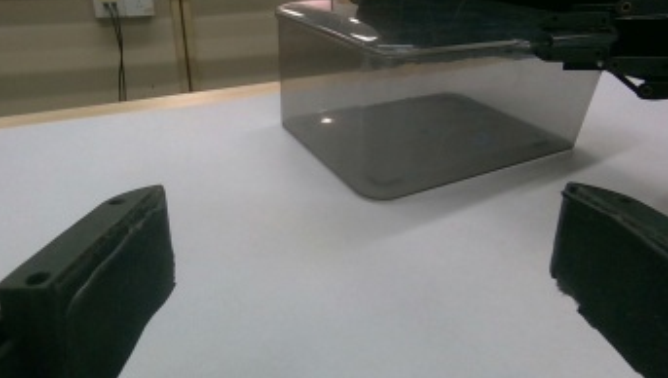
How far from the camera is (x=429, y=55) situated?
0.796ft

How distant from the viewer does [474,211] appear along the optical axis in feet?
0.931

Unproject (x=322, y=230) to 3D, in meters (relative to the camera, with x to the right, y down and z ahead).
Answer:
(-0.007, 0.025, 0.257)

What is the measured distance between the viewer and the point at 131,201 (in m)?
0.082

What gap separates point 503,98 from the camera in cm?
29.3

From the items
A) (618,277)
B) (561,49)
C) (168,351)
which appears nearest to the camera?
(618,277)

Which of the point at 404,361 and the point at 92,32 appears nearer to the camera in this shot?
the point at 404,361

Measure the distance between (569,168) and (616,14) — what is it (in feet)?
0.412

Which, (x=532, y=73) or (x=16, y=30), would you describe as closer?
(x=532, y=73)

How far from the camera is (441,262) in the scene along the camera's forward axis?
0.786ft

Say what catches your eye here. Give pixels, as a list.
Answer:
- flat clear lid (433, 20)

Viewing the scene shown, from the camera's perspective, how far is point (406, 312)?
0.207 metres

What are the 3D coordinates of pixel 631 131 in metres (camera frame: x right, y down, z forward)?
(0.291, -0.056, 0.419)

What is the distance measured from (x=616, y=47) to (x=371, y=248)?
193mm

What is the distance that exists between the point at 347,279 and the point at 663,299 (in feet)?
0.537

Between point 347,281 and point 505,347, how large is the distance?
0.079 metres

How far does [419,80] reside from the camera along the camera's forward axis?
0.248 m

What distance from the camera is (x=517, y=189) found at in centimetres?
31.1
